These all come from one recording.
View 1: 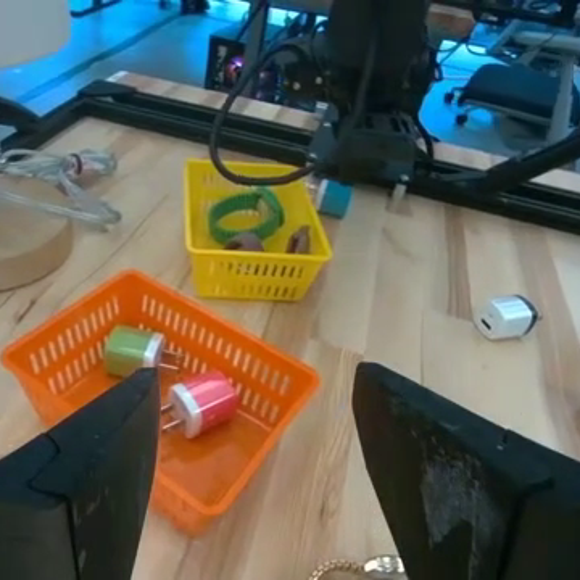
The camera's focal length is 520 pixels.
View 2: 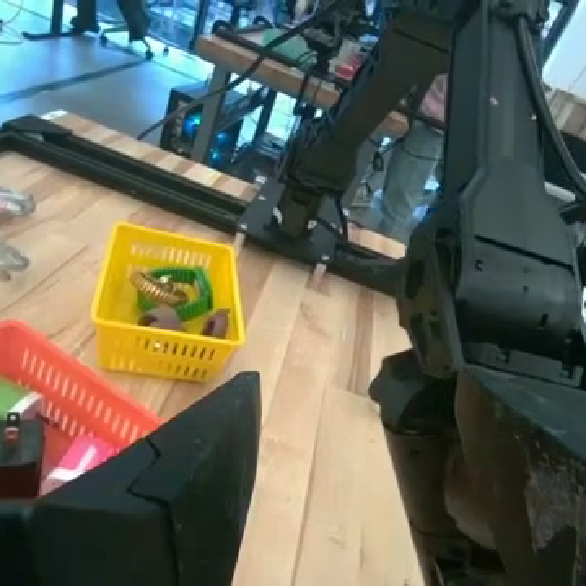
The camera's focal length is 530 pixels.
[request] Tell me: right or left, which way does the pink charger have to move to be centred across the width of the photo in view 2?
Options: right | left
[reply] right
